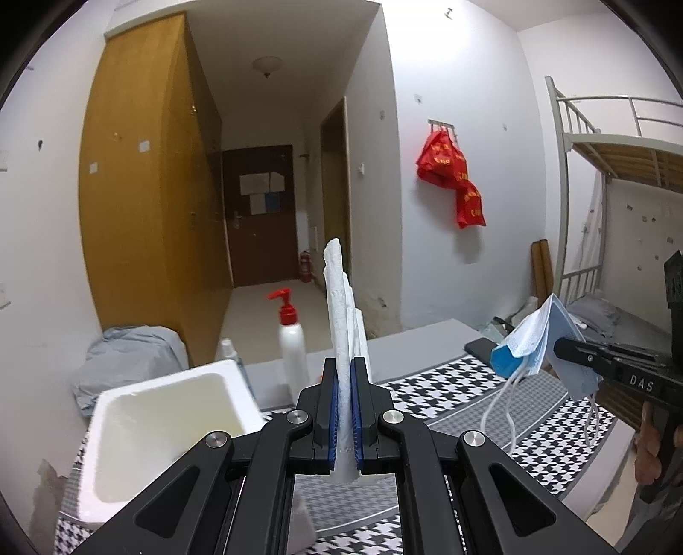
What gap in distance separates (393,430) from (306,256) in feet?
12.47

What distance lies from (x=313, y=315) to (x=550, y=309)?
2.56m

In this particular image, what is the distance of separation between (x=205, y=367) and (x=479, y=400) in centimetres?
42.7

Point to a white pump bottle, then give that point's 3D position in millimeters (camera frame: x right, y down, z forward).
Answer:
(292,346), at (-76, 73, 379)

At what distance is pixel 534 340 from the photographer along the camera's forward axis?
149 millimetres

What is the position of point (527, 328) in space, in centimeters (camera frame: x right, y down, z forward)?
(13.7, 2.4, 16.0)

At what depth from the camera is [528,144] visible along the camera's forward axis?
1.50m

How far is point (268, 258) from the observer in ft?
12.33

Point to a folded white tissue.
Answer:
(340, 325)

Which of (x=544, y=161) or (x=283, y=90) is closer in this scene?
(x=544, y=161)

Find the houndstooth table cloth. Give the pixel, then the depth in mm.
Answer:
(448, 384), 445 mm

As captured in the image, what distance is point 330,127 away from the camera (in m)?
2.23

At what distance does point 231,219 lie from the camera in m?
3.42

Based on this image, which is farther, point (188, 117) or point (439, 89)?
point (188, 117)

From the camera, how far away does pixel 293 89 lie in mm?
2357

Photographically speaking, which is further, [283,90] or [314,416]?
[283,90]

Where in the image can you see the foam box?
(166, 427)

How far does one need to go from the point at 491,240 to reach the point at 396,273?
31.06 inches

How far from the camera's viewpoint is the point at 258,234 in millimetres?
3612

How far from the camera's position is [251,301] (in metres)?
3.12

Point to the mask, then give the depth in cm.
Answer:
(538, 342), 14.6 cm

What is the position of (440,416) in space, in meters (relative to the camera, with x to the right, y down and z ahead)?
(0.156, 0.192, 0.373)
